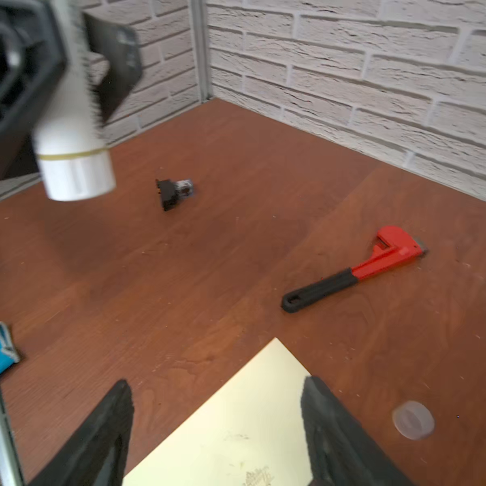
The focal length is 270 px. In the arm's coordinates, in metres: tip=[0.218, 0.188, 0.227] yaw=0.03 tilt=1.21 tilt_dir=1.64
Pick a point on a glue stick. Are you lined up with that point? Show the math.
Glue stick: pixel (73, 160)
Spot straight below the gripper: (236, 463)
Error right in the picture ≈ -0.045 m
Error up in the picture ≈ 0.058 m
Picture right, in the arm's axes = (cos(yaw), sin(yaw)) = (cos(0.03), sin(0.03)) = (1.000, 0.030)
Picture up, in the arm's axes = (-sin(yaw), cos(yaw)) = (-0.030, 1.000)
Move = error right * picture right + error up * picture up = -0.045 * (1.000, 0.030) + 0.058 * (-0.030, 1.000) = (-0.047, 0.057) m
Goal = tip + move = (0.218, 0.188) + (-0.047, 0.057) = (0.171, 0.245) m
Length of the move = sqrt((-0.047)^2 + 0.057^2) = 0.074 m
Lined up (within 0.02 m)? 0.074 >= 0.02, so no
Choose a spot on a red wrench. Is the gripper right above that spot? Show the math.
Red wrench: pixel (357, 269)
Spot straight below the gripper: (236, 463)
Error right in the picture ≈ 0.180 m
Error up in the picture ≈ 0.197 m
Picture right, in the arm's axes = (cos(yaw), sin(yaw)) = (cos(0.03), sin(0.03)) = (1.000, 0.030)
Picture up, in the arm's axes = (-sin(yaw), cos(yaw)) = (-0.030, 1.000)
Move = error right * picture right + error up * picture up = 0.180 * (1.000, 0.030) + 0.197 * (-0.030, 1.000) = (0.174, 0.202) m
Goal = tip + move = (0.218, 0.188) + (0.174, 0.202) = (0.392, 0.390) m
Length of the move = sqrt(0.174^2 + 0.202^2) = 0.267 m
Lined up (within 0.02 m)? 0.267 >= 0.02, so no
